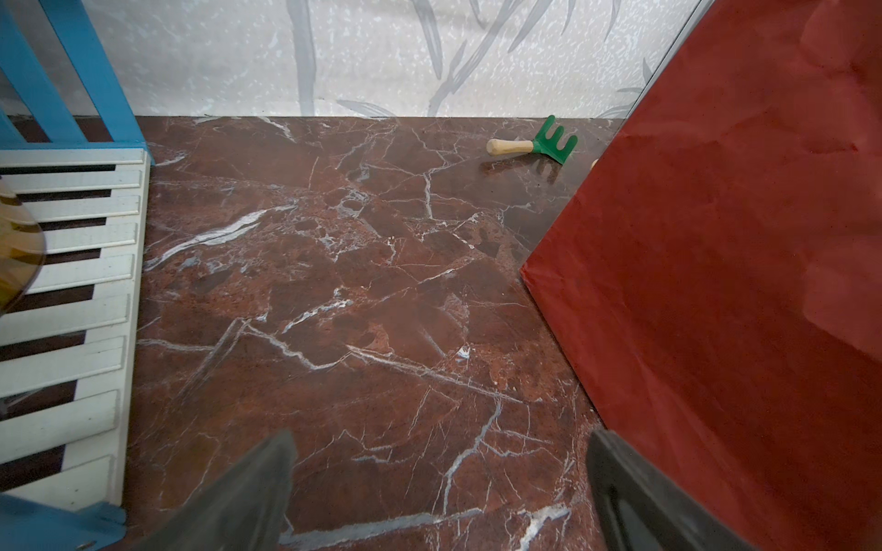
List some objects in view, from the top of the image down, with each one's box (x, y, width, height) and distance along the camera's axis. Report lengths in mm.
- red paper box: [521, 0, 361, 550]; 173 mm
- green toy hand rake: [487, 115, 91, 49]; 516 mm

